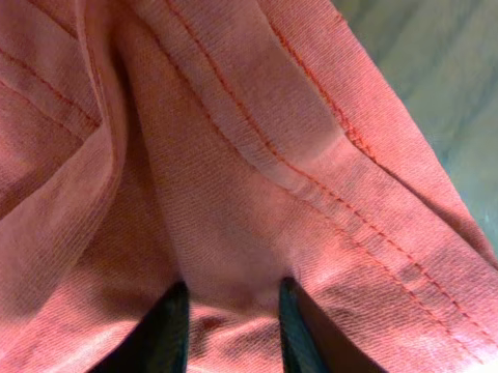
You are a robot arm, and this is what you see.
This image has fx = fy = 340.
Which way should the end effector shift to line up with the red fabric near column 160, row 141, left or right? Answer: The lateral correction needed for the red fabric is to the left.
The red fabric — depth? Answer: The red fabric sits 3.2 inches from the camera.
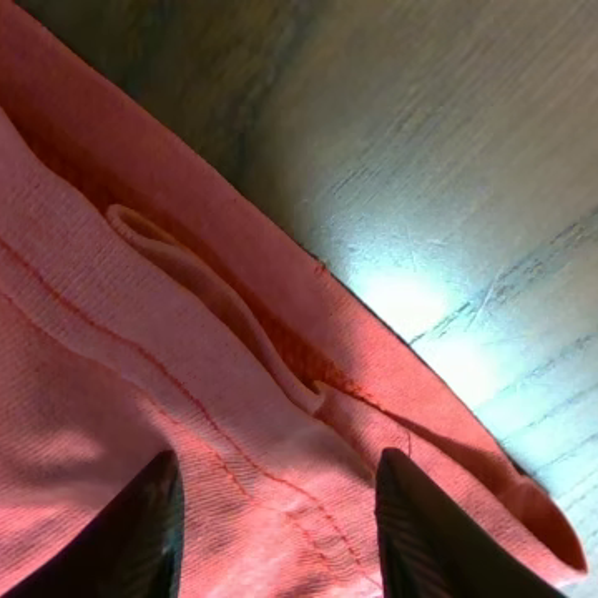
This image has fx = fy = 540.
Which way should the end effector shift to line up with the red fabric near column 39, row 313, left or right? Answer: The lateral correction needed for the red fabric is to the left.
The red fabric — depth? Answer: The red fabric sits 3.1 inches from the camera.
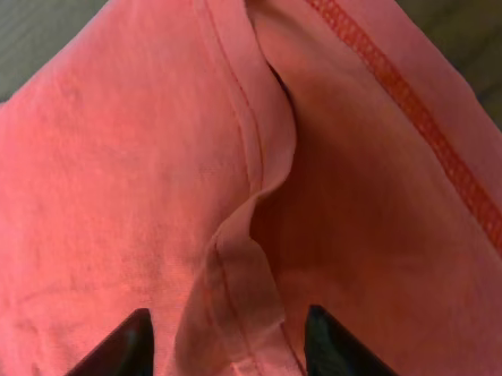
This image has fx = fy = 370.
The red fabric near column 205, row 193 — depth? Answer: The red fabric sits 4.8 inches from the camera.
